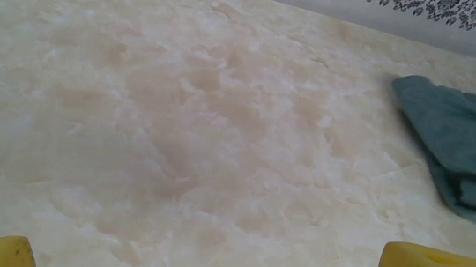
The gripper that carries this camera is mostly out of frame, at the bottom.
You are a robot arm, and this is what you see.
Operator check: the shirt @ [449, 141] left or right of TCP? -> right
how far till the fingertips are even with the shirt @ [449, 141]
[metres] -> 0.303
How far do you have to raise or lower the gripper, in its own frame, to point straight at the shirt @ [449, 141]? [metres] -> down 0.123
